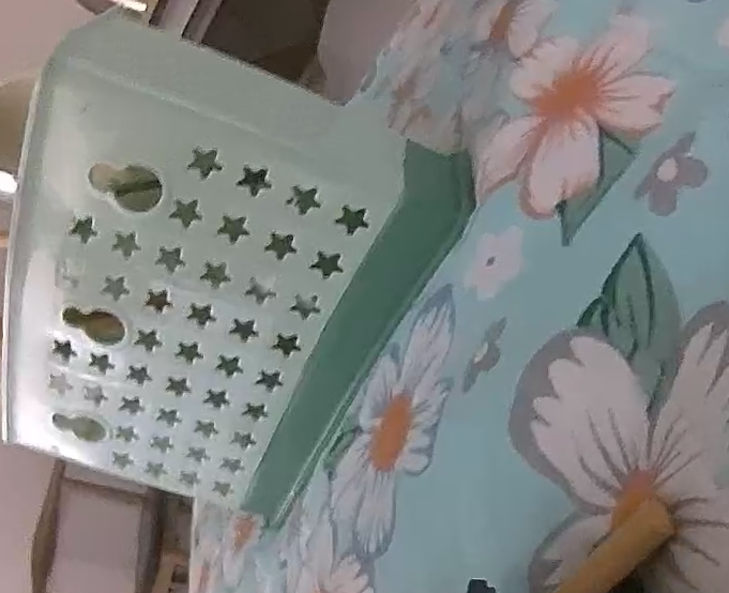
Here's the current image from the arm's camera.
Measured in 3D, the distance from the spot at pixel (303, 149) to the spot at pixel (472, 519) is 0.115 m.
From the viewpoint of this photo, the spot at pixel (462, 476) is 0.139 m away.
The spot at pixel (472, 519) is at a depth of 0.131 m.
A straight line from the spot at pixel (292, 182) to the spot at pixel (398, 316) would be 0.052 m long.
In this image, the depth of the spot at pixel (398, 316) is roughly 0.202 m.
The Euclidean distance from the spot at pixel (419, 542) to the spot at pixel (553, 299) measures 0.065 m.
